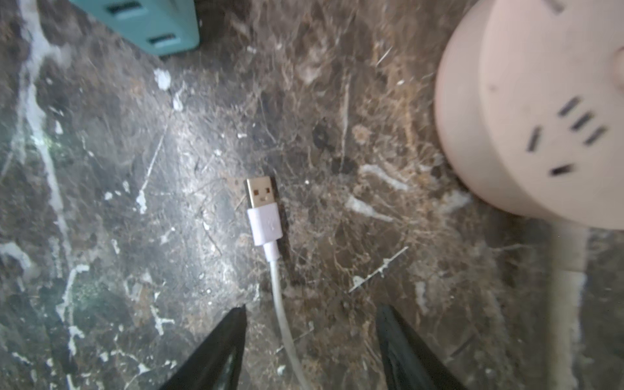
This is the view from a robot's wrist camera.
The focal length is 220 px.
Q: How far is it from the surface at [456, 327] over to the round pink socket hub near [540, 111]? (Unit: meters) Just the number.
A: 0.095
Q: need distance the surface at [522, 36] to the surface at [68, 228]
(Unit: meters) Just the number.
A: 0.206
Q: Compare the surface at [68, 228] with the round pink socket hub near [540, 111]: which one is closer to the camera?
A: round pink socket hub near [540, 111]
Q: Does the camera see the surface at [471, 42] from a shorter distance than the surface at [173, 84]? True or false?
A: true
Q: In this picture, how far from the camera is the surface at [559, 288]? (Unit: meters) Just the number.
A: 0.105
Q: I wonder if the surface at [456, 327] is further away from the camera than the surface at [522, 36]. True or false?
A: true
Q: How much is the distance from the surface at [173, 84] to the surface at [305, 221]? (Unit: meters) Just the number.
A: 0.087
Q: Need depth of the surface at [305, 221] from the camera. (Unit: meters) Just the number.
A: 0.106
